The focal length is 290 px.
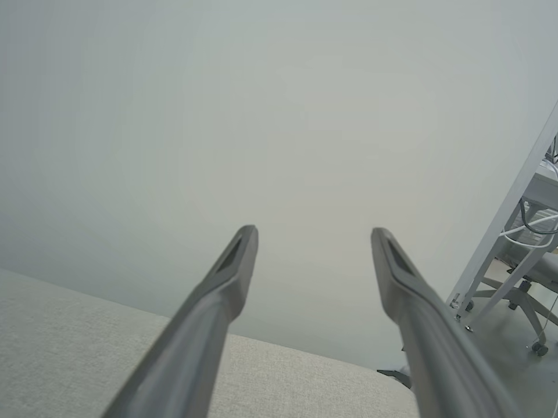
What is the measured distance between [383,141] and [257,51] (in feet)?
0.750

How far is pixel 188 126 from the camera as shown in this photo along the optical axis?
44.8 centimetres

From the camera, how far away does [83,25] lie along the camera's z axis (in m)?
0.409

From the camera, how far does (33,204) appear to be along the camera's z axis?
1.645ft

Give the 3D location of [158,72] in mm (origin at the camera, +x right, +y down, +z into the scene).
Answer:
(-175, -198, 425)

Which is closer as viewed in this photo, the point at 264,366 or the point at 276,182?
the point at 264,366

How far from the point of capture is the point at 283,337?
22.50 inches

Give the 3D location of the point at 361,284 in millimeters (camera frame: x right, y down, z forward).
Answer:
(155, 141, 525)

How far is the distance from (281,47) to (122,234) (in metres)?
0.398

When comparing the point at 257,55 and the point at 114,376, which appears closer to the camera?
the point at 114,376

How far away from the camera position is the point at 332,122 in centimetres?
42.8

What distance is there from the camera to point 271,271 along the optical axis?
0.522m

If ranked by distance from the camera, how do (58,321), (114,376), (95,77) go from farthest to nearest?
(95,77)
(58,321)
(114,376)

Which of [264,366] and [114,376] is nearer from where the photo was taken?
[114,376]

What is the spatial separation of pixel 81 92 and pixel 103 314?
32.3 cm

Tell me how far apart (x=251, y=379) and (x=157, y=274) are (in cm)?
26.7

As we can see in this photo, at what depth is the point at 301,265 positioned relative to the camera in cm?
51.2

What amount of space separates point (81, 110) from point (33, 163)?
126 millimetres

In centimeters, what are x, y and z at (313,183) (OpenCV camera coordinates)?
(5.6, -4.2, 46.2)

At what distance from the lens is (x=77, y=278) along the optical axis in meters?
0.545

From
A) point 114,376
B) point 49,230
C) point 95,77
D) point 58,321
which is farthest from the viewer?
point 49,230

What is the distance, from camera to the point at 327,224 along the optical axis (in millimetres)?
483

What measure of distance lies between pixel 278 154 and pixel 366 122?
144mm
